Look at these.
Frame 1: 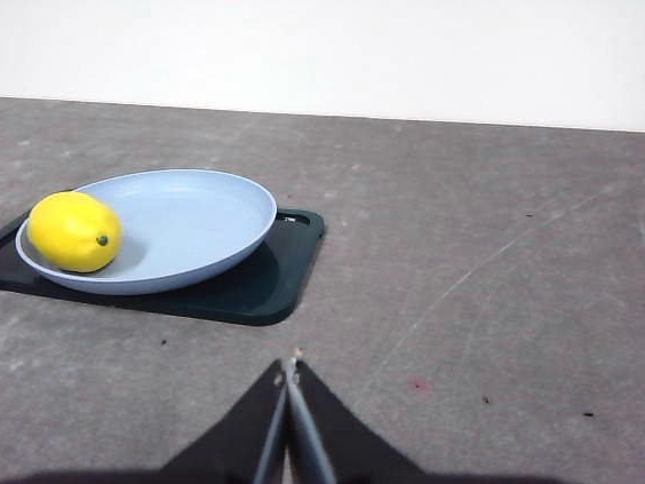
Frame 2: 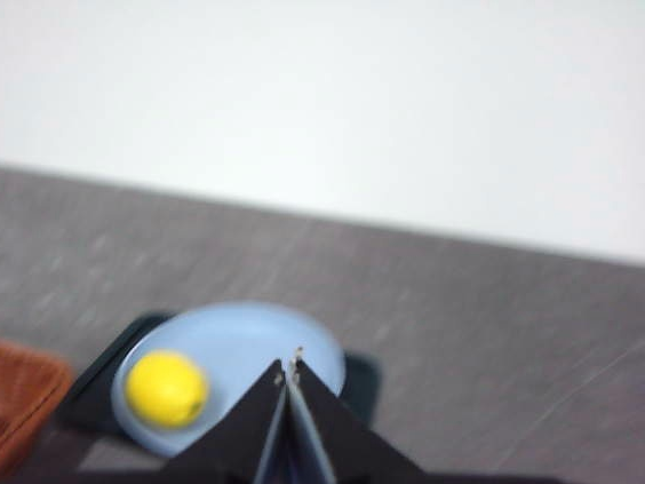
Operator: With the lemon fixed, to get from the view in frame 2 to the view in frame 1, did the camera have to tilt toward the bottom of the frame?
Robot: yes
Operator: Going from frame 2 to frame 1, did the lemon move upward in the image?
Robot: yes
